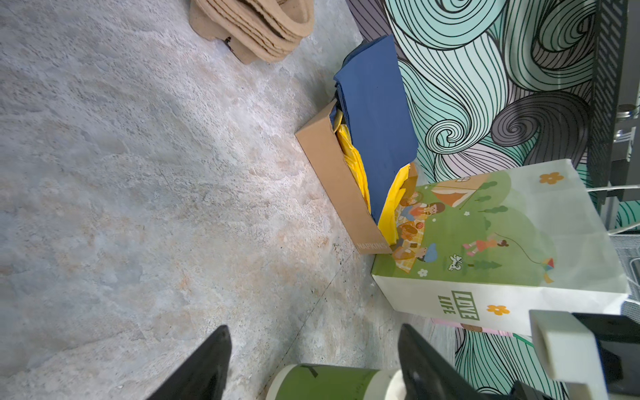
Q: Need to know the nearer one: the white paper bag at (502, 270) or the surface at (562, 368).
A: The surface at (562, 368)
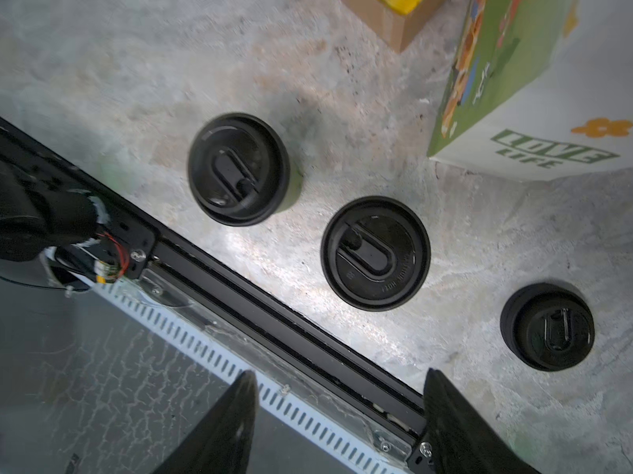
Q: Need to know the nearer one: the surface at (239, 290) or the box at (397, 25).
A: The box at (397, 25)
